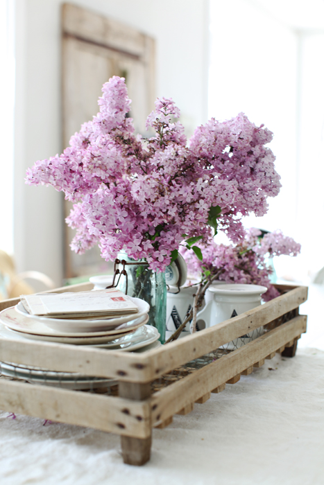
1. What's the z-distance of the white plate near x=86, y=323 from the camera?
1) 25 inches
2) 40 inches
2) 40 inches
2. Depth estimate for the pink lilac flower near x=157, y=178, please.
1) 46 inches
2) 106 inches
3) 70 inches
4) 160 inches
1) 46 inches
3. Estimate depth: the glass mason jar near x=146, y=289.
1) 162 inches
2) 109 inches
3) 49 inches
4) 73 inches
3) 49 inches
4. Which is further off, the spot at x=158, y=315 or the spot at x=73, y=410?
1) the spot at x=158, y=315
2) the spot at x=73, y=410
1) the spot at x=158, y=315
